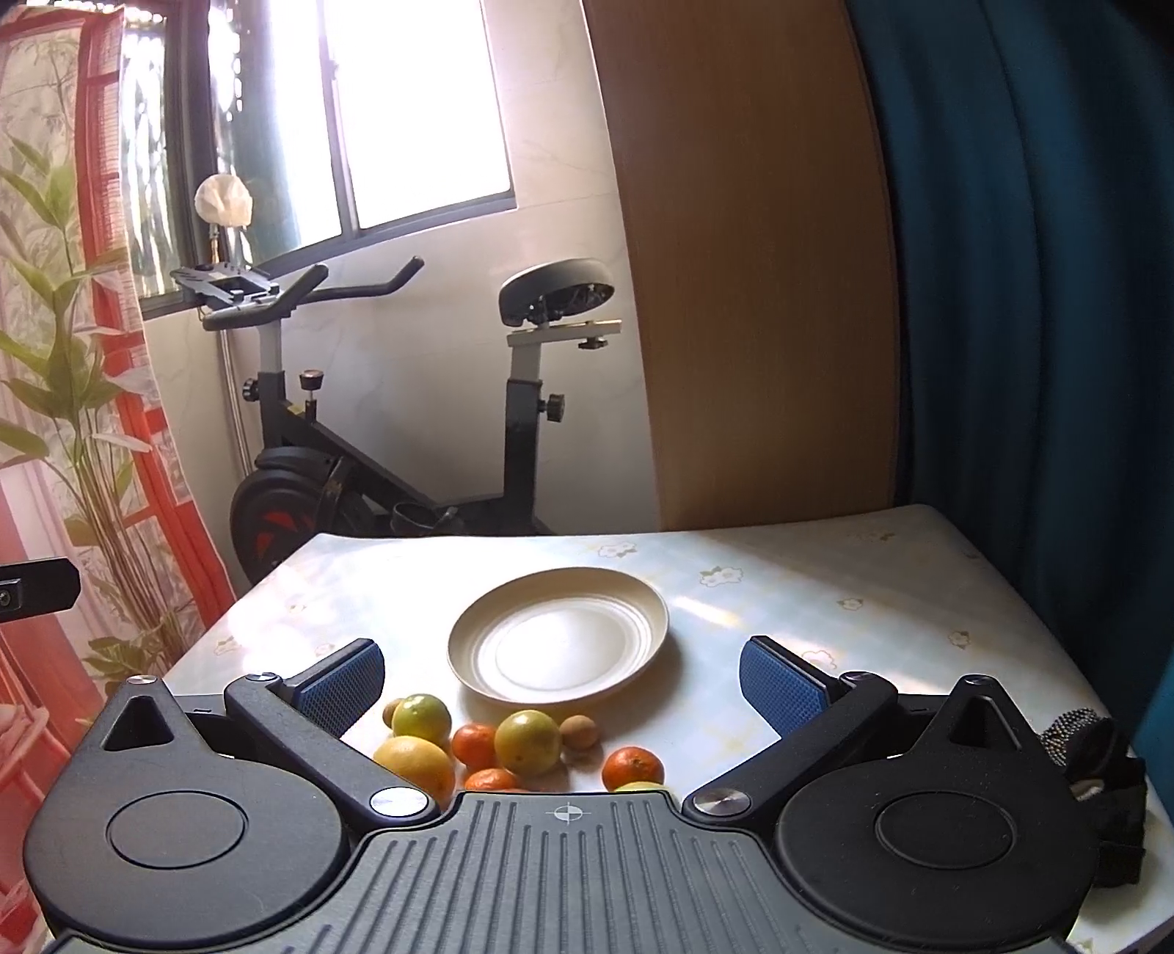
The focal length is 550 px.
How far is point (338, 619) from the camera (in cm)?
58.2
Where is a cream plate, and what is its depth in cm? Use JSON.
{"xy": [569, 634], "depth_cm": 49.3}
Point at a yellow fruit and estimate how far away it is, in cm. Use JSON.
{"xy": [527, 743], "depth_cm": 34.0}
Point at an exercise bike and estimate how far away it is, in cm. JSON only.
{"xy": [312, 481], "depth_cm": 112.0}
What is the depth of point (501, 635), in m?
0.51
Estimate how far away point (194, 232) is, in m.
1.25
